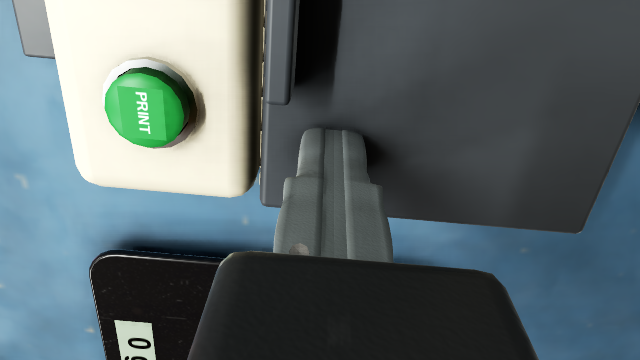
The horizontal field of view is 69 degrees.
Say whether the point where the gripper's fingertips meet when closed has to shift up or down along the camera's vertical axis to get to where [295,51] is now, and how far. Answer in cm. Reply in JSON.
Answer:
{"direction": "up", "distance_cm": 2.9}

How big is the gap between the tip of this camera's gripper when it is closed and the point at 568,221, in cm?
9.6

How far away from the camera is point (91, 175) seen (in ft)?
0.577

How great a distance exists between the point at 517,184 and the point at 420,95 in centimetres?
5.2

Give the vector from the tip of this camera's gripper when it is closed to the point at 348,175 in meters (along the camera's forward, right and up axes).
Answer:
(-0.035, 0.004, -0.009)

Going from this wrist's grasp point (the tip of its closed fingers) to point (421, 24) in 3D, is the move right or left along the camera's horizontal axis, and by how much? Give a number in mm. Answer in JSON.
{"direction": "right", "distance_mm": 28}

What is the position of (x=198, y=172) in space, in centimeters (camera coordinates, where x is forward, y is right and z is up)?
(17.3, -4.5, 0.3)

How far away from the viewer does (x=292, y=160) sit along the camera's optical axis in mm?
171

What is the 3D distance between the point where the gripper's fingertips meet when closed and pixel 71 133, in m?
0.095

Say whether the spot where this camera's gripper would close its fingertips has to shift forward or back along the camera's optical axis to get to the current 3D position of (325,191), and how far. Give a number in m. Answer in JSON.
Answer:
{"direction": "back", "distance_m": 0.042}

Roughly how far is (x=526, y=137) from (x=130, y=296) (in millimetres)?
249

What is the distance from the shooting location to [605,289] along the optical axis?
1.004ft

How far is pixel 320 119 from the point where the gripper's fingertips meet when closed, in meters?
0.013

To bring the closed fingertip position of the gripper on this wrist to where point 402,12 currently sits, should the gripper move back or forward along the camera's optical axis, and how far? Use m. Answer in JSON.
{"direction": "back", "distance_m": 0.024}

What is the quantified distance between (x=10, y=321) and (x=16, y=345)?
25mm

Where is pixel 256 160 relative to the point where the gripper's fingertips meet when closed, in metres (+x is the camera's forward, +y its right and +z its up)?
(0.012, -0.029, -0.003)

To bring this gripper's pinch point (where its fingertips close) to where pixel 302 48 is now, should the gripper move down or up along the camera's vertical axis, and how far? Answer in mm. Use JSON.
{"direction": "up", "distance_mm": 32}

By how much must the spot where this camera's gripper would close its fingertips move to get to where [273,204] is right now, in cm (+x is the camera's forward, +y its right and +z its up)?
(1.2, -2.2, -2.0)

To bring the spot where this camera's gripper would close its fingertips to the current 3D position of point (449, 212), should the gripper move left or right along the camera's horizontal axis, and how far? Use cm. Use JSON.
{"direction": "right", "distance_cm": 4.6}

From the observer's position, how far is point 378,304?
4.5 cm
